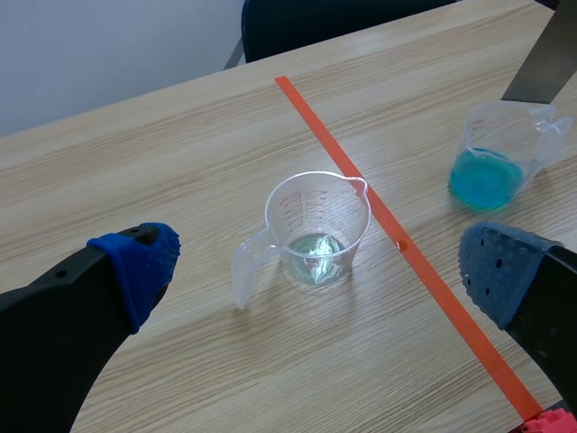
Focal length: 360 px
distance camera point (134, 17)
Reply in plain English. 90.3cm or so.
Roughly how much farther back than point (57, 362) is point (389, 29)? Reply in plain English. 57.0cm behind.
How far is point (134, 17) away from point (504, 171)? Reply in plain English. That's roughly 95.5cm.
